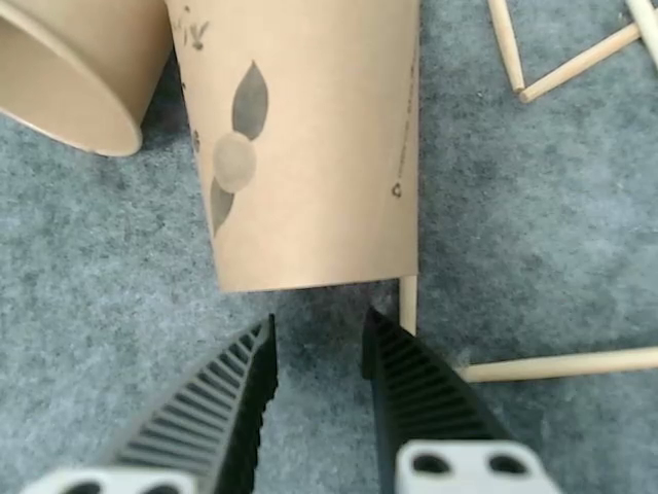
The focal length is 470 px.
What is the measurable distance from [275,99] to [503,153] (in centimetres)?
7.3

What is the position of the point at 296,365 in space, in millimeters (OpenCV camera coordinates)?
(-6, 35, 131)

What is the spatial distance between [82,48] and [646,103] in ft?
0.458

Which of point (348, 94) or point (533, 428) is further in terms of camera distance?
point (533, 428)

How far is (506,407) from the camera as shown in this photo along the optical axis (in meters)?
0.122

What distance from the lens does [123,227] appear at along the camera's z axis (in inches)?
5.60

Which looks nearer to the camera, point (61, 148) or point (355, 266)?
point (355, 266)

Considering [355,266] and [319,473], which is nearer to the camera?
[355,266]

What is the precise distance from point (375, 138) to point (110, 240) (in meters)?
0.093

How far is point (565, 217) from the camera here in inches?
4.93

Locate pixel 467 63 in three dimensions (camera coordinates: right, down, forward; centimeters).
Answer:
(4.3, -5.1, 13.4)

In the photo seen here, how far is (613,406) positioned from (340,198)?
9.1cm

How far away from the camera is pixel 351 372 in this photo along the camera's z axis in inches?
5.11

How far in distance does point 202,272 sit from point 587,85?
0.120 metres

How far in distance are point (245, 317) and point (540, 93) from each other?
0.104 metres

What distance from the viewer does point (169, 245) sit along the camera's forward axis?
0.457ft

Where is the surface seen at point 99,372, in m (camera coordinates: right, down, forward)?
(-0.065, 0.039, 0.139)

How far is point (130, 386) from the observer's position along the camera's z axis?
0.450ft

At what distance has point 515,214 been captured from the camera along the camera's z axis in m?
0.127

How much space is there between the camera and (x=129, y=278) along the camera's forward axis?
0.140 metres

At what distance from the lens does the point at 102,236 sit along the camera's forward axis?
0.469 ft
